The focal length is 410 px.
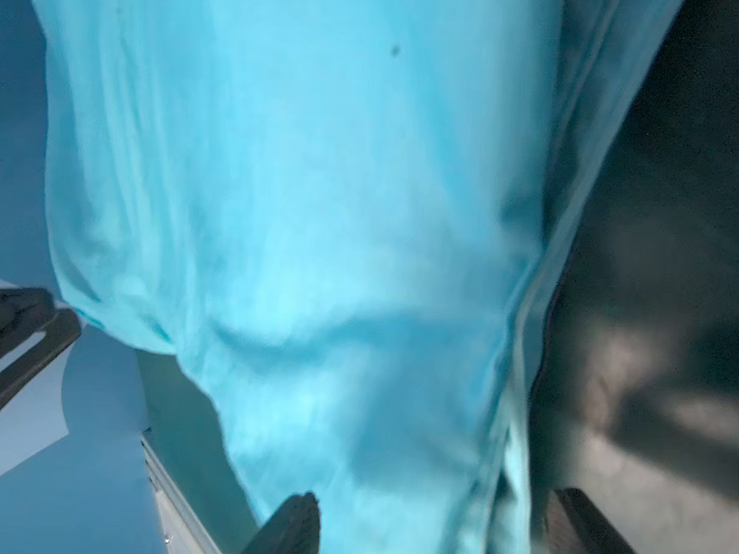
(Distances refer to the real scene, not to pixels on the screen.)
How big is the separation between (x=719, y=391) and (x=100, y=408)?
1.740ft

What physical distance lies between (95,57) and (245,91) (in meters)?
0.114

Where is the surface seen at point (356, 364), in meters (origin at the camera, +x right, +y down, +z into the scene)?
(-0.003, 0.021, 0.104)

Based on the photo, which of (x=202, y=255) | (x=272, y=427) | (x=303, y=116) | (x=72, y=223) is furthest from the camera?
(x=72, y=223)

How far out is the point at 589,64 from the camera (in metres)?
0.076

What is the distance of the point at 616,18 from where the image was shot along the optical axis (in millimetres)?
72

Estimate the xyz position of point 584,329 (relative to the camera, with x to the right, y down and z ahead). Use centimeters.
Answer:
(5.3, 1.2, 9.4)

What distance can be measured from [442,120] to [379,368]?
0.178ft

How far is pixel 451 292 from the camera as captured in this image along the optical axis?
0.288ft

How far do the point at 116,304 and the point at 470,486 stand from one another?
198mm

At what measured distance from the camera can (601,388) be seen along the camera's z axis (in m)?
0.094

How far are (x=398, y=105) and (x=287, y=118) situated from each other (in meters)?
0.031

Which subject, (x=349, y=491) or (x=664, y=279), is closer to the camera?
(x=664, y=279)

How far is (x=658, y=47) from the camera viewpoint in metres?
0.071

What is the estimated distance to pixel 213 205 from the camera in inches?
5.35

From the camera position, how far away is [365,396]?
4.07 inches

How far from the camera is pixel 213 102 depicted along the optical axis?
4.79 inches

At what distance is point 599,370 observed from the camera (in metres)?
0.094

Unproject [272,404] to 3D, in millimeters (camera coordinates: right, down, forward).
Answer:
(-28, 36, 126)

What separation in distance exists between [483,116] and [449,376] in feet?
0.168

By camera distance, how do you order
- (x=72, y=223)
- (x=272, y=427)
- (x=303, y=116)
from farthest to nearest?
(x=72, y=223), (x=272, y=427), (x=303, y=116)

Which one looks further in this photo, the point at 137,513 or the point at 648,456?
the point at 137,513

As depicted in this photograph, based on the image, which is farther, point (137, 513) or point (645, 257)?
point (137, 513)
